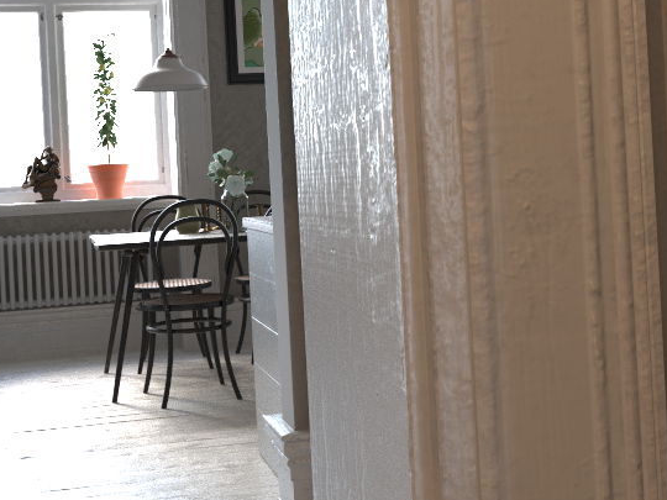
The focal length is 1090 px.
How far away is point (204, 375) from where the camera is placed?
18.4ft

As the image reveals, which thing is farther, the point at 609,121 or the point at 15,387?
the point at 15,387

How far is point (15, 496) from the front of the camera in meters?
3.63

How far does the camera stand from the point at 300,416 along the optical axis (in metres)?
3.11

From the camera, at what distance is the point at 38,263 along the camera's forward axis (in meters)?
6.29

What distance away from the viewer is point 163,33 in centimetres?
662

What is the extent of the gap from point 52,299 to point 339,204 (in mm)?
5557

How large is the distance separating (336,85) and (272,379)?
8.92 feet

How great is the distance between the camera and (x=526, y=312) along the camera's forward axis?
88cm

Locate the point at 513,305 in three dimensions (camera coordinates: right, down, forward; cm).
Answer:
(14, 4, 87)

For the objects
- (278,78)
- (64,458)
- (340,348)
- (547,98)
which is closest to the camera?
(547,98)

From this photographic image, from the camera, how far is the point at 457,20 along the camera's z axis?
0.85 meters

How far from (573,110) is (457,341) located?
0.68ft

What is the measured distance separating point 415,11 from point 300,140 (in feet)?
1.21

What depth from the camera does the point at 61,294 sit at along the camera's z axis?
253 inches

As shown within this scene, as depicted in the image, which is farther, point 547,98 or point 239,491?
point 239,491

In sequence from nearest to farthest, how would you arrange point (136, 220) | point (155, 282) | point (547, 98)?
point (547, 98), point (155, 282), point (136, 220)

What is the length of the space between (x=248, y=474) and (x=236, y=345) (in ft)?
8.95

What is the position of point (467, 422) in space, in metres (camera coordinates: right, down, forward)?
(0.11, 0.14, 0.87)

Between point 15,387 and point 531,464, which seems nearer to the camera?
point 531,464

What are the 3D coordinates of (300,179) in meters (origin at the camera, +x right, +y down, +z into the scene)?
(-0.04, -0.08, 1.21)

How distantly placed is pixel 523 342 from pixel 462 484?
121mm

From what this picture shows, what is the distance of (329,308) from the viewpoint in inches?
44.1
